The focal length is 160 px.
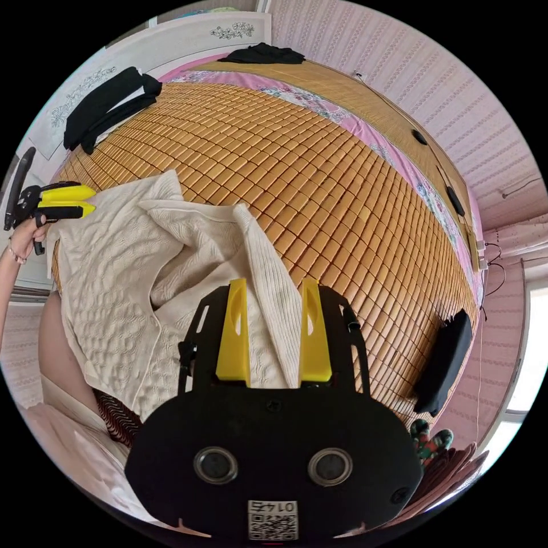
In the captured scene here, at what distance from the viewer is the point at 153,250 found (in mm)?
206

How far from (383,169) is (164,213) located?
51.2cm

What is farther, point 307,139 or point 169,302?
point 307,139

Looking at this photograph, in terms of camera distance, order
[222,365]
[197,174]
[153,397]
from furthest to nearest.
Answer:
1. [197,174]
2. [153,397]
3. [222,365]

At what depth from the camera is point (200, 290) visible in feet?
0.694

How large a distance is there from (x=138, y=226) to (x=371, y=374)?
0.498 metres

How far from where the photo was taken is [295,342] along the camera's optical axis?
0.217 meters

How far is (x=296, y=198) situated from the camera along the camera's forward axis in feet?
0.842

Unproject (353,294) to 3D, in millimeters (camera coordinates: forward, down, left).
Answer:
(252, 23, -132)

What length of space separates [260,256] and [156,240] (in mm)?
170

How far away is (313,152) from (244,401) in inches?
15.64

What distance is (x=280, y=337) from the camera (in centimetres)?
21.4

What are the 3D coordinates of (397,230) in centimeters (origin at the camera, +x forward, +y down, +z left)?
(28.4, -10.9, -27.0)

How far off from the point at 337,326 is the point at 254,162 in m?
0.312

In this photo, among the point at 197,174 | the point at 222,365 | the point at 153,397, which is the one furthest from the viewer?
the point at 197,174

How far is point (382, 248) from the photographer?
0.889ft

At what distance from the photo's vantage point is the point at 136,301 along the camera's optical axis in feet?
0.633

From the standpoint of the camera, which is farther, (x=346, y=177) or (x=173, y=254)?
(x=346, y=177)

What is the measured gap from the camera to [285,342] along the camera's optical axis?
0.214 metres

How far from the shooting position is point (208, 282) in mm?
214

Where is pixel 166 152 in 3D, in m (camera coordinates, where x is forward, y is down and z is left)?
(0.233, -0.277, 0.234)

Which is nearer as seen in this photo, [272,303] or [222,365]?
[222,365]

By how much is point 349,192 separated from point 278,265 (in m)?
0.217
